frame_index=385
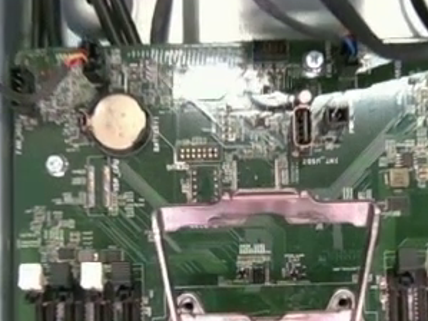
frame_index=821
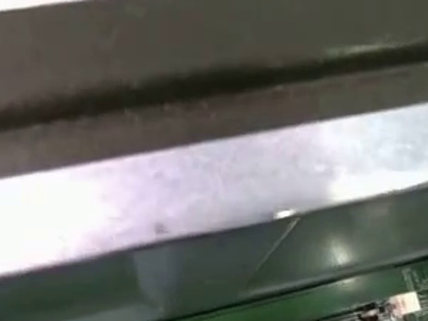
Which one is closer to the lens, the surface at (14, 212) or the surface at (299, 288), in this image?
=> the surface at (14, 212)
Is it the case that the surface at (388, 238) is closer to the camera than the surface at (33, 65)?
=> no
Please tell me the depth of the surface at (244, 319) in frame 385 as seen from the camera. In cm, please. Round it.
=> 19 cm
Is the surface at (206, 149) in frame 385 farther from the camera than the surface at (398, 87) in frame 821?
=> yes
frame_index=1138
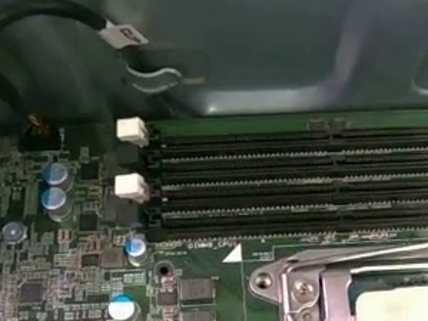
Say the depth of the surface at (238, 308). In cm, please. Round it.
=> 18 cm
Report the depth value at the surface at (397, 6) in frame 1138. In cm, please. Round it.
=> 17 cm
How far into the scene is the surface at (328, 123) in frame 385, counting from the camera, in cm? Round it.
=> 20 cm
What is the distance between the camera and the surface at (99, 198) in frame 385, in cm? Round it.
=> 21 cm
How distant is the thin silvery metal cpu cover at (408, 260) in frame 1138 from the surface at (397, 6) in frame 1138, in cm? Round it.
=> 8 cm
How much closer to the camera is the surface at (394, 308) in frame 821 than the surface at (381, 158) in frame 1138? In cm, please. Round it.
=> 3 cm
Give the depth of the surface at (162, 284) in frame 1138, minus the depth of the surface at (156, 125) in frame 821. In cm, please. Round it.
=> 14 cm
